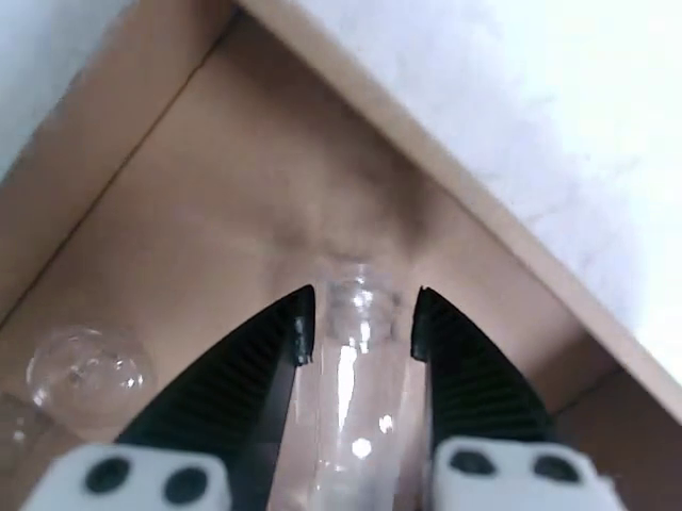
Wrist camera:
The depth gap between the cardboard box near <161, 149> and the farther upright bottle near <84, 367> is 2.2 centimetres.
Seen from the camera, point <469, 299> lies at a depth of 15.3 centimetres.
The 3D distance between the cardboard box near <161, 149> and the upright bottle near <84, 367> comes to 7.7 centimetres.
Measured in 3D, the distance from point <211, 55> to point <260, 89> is 1.5 centimetres.
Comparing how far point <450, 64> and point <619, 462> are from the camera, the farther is point <619, 462>.
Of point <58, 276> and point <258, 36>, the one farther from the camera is point <58, 276>.
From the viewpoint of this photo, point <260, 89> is 13.0 centimetres away.
